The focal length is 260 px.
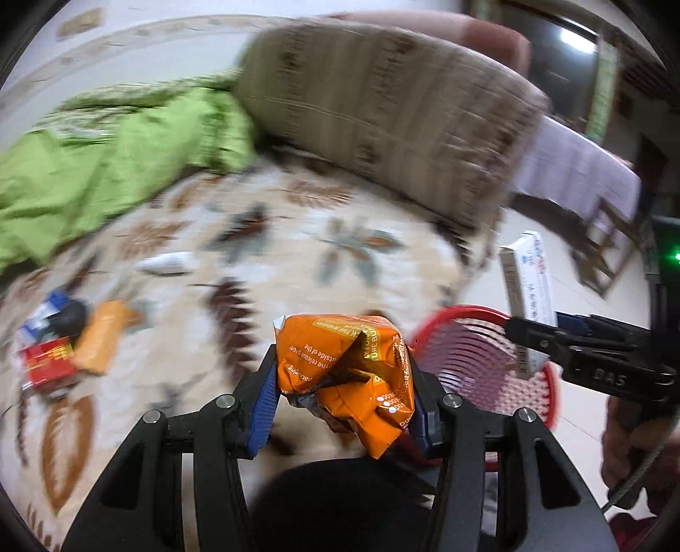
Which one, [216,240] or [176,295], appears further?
[216,240]

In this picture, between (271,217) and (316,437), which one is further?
(271,217)

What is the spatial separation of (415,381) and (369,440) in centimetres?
2.7

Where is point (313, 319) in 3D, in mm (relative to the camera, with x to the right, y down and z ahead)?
(-10, 15, 106)

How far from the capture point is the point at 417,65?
0.330 metres

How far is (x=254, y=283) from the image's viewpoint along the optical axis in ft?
1.056

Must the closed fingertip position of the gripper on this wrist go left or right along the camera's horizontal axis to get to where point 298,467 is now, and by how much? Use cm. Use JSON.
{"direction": "left", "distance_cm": 3.5}

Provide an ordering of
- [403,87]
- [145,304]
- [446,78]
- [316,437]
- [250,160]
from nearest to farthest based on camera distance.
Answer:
1. [316,437]
2. [145,304]
3. [446,78]
4. [403,87]
5. [250,160]

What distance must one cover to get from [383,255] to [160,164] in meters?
0.574

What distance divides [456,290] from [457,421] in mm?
346

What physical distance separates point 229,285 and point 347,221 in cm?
22.6

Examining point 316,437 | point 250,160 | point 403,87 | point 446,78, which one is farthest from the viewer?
point 250,160

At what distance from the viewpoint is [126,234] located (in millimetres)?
391

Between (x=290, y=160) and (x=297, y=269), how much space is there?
453 millimetres

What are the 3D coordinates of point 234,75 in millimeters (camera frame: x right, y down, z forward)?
(-333, -660, 585)

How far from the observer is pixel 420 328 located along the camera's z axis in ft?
0.917

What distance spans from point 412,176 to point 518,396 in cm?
41.1

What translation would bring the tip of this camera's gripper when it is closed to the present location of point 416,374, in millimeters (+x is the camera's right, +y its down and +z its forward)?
(29, -1, -39)

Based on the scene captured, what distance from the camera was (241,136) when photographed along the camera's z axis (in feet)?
1.873

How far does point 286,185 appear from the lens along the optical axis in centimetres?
53.6

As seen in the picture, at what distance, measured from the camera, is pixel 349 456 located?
199 mm

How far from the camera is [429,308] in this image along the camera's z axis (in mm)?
326

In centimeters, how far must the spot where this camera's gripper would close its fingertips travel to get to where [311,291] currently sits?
19.0

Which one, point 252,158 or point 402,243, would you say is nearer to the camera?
point 402,243

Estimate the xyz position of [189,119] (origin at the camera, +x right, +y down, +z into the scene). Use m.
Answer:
(-0.396, -0.431, 0.506)

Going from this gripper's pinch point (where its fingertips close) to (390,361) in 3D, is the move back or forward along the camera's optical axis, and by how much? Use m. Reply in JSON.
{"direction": "back", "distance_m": 0.040}

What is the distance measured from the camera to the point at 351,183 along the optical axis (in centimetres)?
56.6
